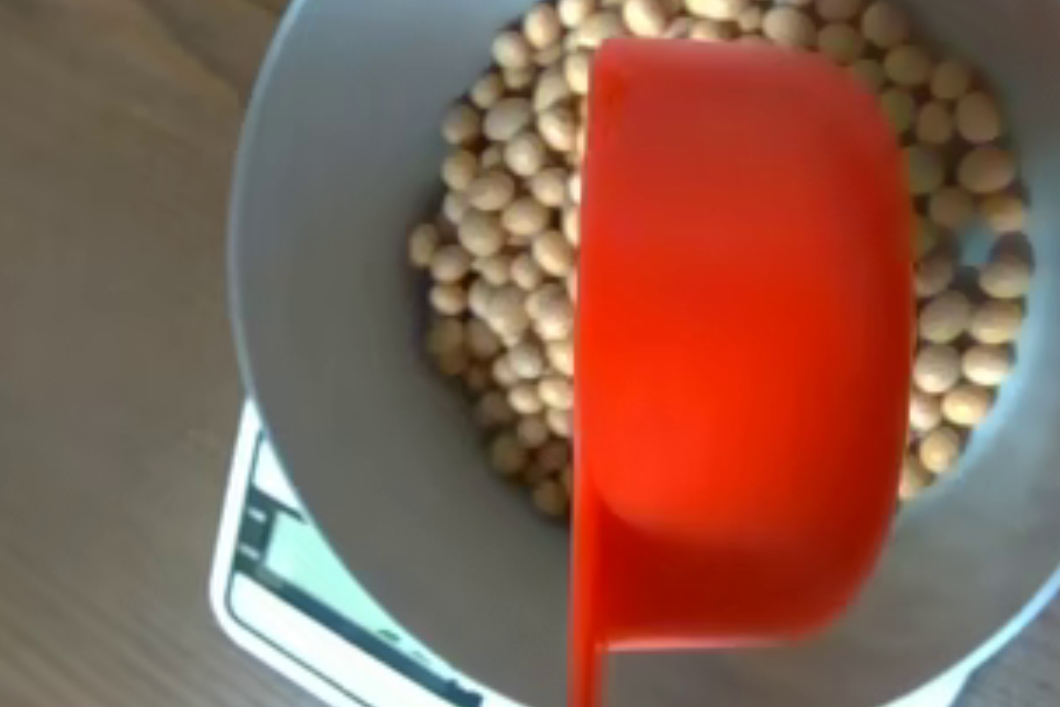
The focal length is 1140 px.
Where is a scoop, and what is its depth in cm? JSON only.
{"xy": [743, 341], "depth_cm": 9.9}
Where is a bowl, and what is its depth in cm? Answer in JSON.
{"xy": [288, 232], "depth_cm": 16.5}
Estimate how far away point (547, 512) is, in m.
0.189
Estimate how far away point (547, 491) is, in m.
0.187
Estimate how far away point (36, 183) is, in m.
0.283
